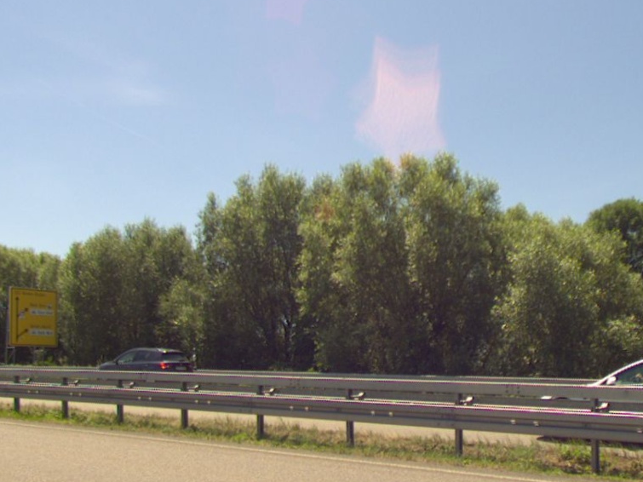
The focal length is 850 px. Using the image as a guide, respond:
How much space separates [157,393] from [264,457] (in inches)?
186

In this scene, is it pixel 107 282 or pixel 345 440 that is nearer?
pixel 345 440

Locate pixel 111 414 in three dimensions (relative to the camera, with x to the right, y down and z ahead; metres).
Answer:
(-4.60, 3.70, 18.44)

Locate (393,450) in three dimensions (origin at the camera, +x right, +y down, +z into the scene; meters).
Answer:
(1.04, 2.94, 12.04)

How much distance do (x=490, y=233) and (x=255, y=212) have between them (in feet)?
41.9

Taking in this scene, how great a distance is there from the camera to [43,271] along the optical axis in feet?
194

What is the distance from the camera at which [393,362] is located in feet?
106

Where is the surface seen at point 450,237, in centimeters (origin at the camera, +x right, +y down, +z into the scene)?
(472, -11, 3103)

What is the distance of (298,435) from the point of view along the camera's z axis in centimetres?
1384

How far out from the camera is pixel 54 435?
581 inches

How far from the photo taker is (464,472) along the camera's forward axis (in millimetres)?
9880

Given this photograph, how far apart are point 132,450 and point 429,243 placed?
66.3 feet

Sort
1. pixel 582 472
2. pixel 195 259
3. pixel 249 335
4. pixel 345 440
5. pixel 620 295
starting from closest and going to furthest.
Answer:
1. pixel 582 472
2. pixel 345 440
3. pixel 620 295
4. pixel 249 335
5. pixel 195 259

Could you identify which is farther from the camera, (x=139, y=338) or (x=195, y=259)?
(x=139, y=338)

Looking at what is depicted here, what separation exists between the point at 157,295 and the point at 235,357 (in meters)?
16.5

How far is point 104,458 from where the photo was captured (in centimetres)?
1149

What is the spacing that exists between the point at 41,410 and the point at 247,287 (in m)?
18.8

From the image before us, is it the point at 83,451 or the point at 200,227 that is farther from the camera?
the point at 200,227

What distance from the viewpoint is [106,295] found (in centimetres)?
4976

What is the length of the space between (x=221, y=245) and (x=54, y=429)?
23.4 metres

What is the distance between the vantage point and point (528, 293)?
2952cm

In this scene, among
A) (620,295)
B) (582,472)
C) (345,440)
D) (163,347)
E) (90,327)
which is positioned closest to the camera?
(582,472)

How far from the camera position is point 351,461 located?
1103 centimetres
